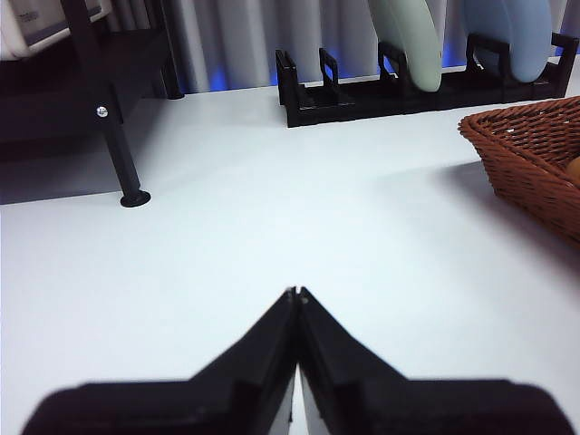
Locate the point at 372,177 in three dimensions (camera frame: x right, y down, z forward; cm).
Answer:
(7.9, -4.3, 42.8)

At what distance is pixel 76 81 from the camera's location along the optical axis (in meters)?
0.36

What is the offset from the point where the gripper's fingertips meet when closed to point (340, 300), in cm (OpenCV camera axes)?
(3.0, 2.9, 14.8)

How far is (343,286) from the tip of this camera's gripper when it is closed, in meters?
0.16

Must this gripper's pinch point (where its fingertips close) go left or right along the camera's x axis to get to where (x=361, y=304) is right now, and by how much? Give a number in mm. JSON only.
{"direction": "right", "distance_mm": 43}

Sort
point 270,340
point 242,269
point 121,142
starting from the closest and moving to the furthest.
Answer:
point 270,340 < point 242,269 < point 121,142

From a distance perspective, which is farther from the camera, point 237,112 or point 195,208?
point 237,112

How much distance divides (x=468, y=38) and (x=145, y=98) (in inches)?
21.45

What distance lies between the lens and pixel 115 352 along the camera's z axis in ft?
0.83

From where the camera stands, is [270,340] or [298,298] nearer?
[270,340]

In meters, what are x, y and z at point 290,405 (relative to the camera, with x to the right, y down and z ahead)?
(-0.002, 0.055, 0.121)

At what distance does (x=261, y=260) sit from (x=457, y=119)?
14.67 inches

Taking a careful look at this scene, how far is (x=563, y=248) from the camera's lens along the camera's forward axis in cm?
31.4

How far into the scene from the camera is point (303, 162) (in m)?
0.47

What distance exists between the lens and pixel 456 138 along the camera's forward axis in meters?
0.50

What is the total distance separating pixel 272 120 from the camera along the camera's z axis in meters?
0.59

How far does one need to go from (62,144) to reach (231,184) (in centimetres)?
27.6

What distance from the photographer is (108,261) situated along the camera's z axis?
0.33 meters

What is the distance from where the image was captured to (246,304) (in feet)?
0.93

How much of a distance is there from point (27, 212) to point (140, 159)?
0.14 meters

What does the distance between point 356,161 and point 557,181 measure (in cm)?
21.6

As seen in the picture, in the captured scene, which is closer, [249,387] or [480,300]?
[249,387]

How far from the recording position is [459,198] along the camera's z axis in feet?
1.26

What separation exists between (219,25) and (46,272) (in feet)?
1.80

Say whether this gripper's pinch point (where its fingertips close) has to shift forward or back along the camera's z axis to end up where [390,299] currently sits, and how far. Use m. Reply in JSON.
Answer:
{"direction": "forward", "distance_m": 0.146}

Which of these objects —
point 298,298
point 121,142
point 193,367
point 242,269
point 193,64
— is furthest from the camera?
point 193,64

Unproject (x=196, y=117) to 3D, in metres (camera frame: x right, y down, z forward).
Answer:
(-0.151, -0.152, 0.621)
